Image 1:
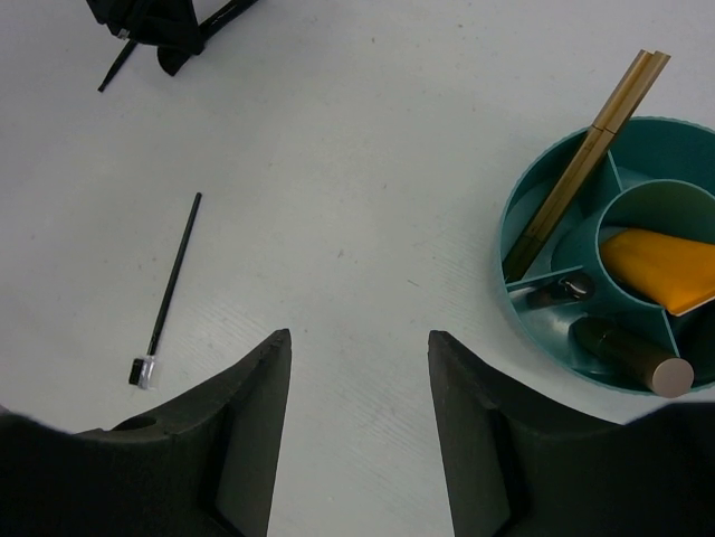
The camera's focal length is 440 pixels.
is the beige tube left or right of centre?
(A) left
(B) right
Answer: (B) right
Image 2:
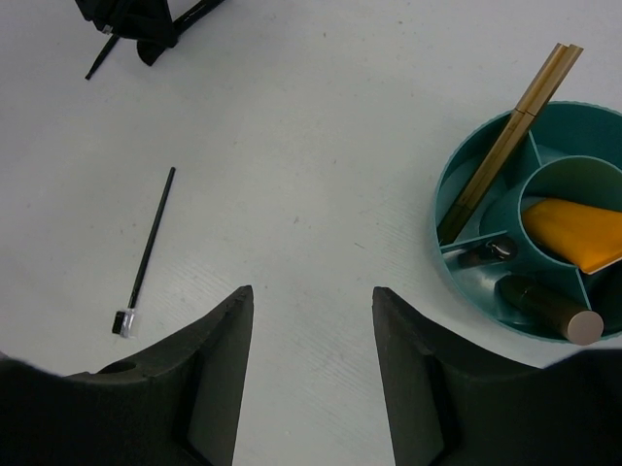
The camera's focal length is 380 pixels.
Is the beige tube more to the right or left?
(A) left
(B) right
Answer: (B) right
